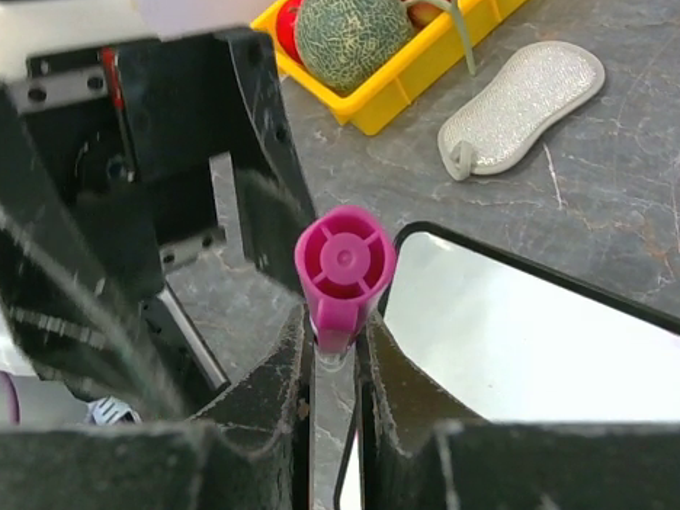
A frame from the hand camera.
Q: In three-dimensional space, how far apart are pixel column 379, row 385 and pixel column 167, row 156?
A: roughly 14.9 centimeters
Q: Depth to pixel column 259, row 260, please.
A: It's 24.8 centimeters away.
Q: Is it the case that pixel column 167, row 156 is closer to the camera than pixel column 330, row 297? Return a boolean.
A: False
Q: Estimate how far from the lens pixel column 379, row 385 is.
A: Maybe 9.3 centimeters.
